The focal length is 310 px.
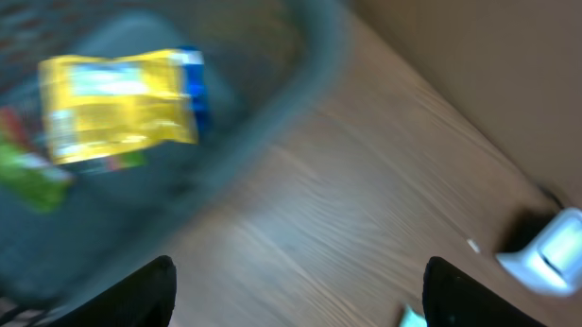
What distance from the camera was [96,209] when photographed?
38.4 centimetres

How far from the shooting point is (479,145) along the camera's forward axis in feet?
1.77

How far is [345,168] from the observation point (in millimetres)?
486

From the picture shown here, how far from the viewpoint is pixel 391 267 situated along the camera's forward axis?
482 millimetres

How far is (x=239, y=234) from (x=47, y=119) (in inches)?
11.12

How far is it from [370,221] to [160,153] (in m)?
0.33

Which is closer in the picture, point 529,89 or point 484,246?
point 529,89

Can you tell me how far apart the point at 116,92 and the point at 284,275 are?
33.2 cm

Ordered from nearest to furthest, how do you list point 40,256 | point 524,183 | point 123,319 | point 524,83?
point 123,319 → point 40,256 → point 524,83 → point 524,183

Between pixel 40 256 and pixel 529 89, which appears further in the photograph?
pixel 529 89

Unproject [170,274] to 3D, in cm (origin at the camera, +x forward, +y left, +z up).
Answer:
(9.4, 3.7, -3.4)

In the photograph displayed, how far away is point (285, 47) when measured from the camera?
465 millimetres

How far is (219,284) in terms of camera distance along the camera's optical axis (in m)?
0.43

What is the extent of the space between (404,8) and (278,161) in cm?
30.3

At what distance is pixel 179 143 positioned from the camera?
409 millimetres

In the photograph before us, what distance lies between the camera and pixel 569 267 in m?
0.46

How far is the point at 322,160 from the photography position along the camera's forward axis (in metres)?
0.48

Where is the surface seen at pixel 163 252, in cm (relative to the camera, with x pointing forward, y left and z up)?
(42.0, 17.4, -12.2)

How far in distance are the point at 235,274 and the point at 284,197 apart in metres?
0.13

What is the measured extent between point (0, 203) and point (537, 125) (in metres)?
0.74

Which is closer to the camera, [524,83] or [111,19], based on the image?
[111,19]

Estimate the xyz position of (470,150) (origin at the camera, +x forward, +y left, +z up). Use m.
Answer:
(0.535, -0.319, 0.023)

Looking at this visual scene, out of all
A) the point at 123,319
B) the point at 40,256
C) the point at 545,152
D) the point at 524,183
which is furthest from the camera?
the point at 524,183
